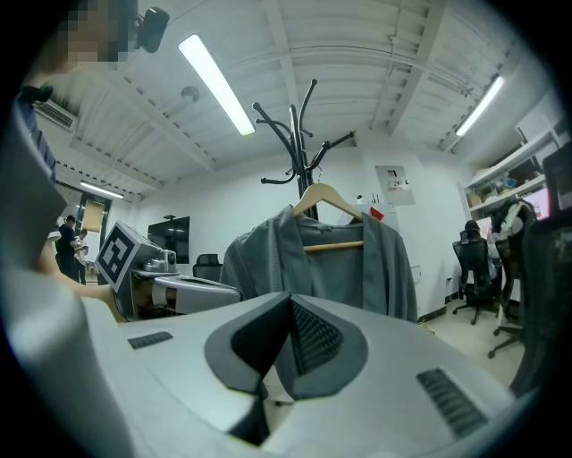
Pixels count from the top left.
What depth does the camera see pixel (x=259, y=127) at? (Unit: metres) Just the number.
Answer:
1.687
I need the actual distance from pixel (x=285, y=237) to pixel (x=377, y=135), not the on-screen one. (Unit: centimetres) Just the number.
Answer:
242.2
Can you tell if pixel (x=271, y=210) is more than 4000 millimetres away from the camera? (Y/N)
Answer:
N
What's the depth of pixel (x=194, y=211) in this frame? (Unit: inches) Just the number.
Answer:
88.2
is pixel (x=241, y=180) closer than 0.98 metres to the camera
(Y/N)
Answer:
N
